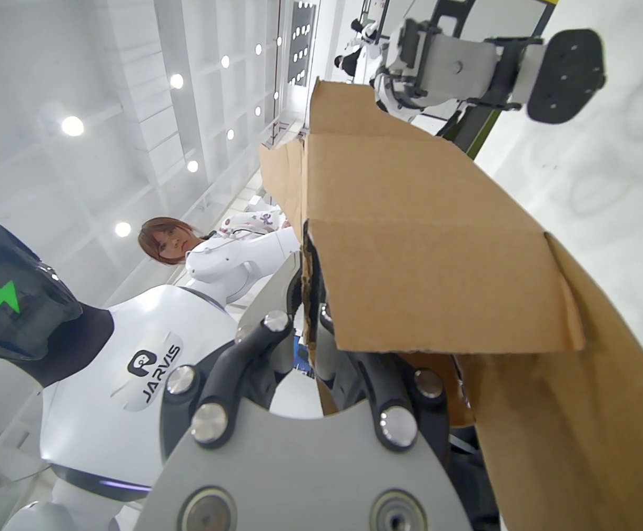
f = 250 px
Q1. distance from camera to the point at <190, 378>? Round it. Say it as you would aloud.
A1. Seven centimetres.

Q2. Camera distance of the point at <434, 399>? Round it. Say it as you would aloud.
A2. Seven centimetres.

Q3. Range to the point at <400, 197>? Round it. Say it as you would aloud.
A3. Nine centimetres.

